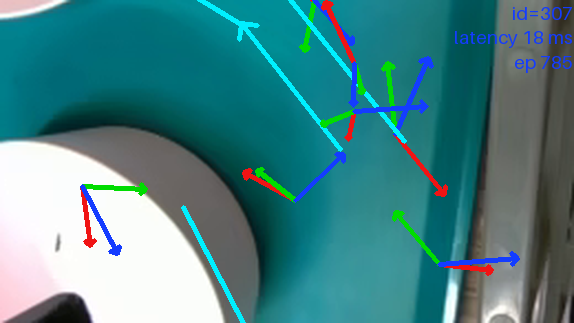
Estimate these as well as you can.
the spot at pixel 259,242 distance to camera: 282 mm
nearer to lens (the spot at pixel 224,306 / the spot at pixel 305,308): the spot at pixel 224,306
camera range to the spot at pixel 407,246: 255 mm
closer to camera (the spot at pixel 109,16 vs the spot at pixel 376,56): the spot at pixel 376,56
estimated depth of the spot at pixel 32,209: 310 mm
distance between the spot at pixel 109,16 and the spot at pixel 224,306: 111 mm
